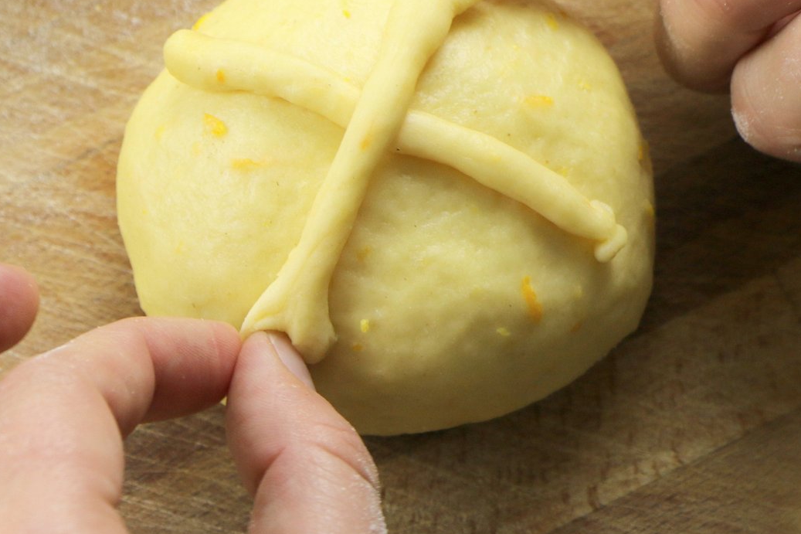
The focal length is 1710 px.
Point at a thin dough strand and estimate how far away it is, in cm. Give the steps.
Location: (413, 130)
Edge pixels: (171, 35), (624, 229)
Apparent size = √((624 - 171)² + (229 - 35)²) = 493 px
Actual size ≈ 9.0 cm
Distance = focal length · actual size / apparent size = 1710 · 9.0 / 493 = 31.2 cm
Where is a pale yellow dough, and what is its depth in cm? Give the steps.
Location: (395, 185)
Edge pixels: (144, 99), (649, 272)
Apparent size = √((649 - 144)² + (272 - 99)²) = 534 px
Actual size ≈ 10.1 cm
Distance = focal length · actual size / apparent size = 1710 · 10.1 / 534 = 32.3 cm
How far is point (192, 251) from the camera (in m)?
0.326
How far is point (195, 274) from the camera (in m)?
0.327
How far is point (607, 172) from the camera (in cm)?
33.5
